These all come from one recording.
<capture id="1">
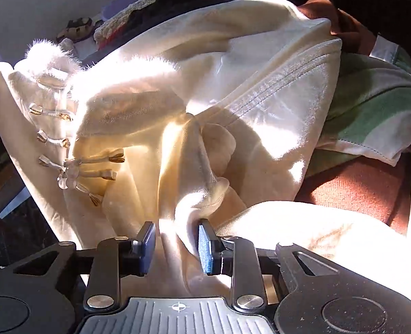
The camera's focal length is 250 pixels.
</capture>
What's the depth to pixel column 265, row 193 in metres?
~0.180 m.
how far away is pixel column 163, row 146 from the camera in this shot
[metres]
~0.142 m.
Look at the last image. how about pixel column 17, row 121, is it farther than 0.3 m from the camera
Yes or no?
No.
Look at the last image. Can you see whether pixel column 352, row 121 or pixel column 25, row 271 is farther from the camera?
Pixel column 352, row 121.
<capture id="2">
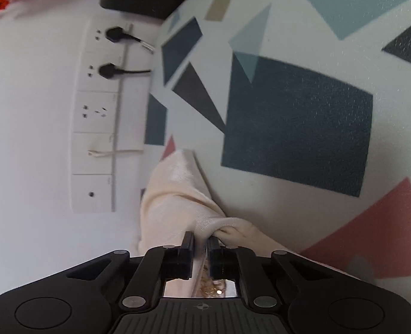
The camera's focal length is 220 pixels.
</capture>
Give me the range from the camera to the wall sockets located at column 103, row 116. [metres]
~0.419 m.
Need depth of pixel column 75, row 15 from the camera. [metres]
~0.339 m.
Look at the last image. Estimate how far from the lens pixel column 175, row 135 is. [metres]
~0.322 m.
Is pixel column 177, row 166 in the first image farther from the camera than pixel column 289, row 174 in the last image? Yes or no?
No.
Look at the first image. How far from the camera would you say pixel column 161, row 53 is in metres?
~0.232 m.
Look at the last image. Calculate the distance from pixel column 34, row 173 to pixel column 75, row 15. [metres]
~0.354 m.
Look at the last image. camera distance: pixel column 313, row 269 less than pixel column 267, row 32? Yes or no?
Yes.
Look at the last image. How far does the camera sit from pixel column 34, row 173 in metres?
~0.367 m.
